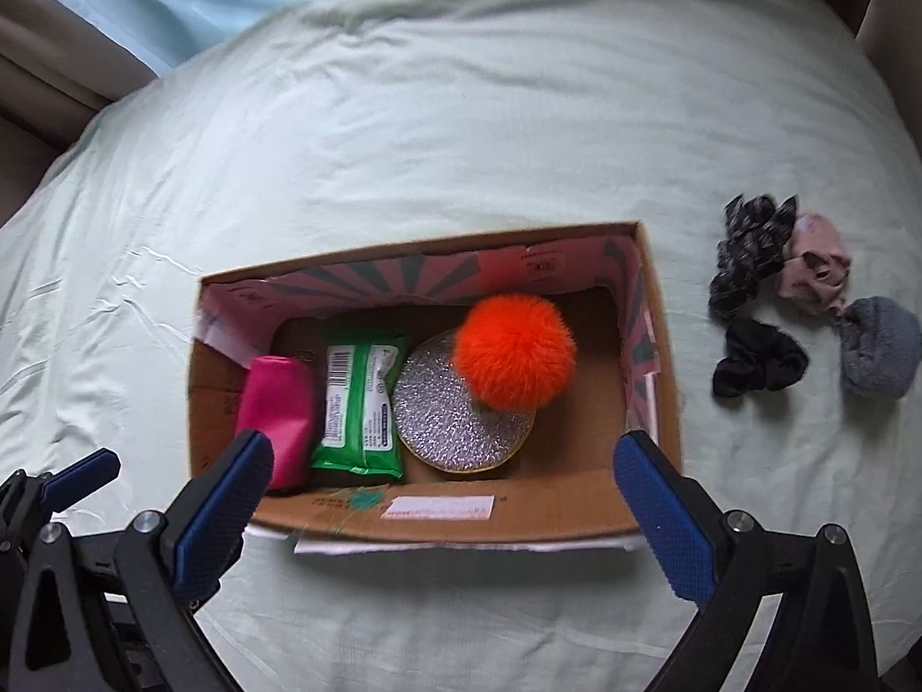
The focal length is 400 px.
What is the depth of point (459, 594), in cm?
24.7
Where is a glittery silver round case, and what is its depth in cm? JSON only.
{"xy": [459, 423], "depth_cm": 27.1}
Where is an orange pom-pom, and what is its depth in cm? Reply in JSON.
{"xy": [516, 358], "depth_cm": 21.4}
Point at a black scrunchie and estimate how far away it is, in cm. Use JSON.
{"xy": [757, 365], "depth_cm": 21.1}
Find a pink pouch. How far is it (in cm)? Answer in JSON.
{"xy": [280, 413], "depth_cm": 26.0}
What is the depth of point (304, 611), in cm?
26.9
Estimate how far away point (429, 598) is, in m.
0.251
